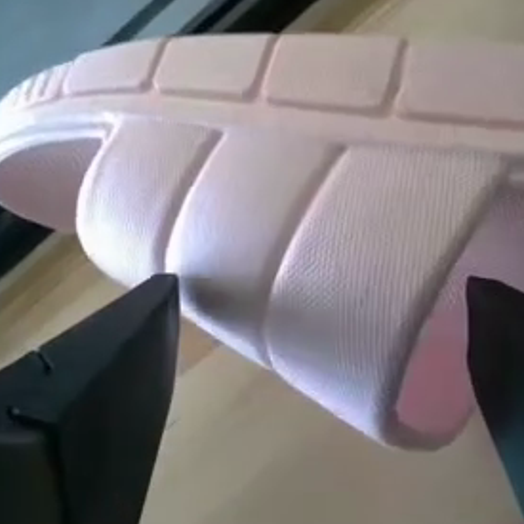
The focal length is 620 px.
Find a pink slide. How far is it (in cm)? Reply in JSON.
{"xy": [324, 172], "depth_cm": 10.2}
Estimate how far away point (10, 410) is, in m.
0.060
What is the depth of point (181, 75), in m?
0.119
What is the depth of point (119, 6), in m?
1.713
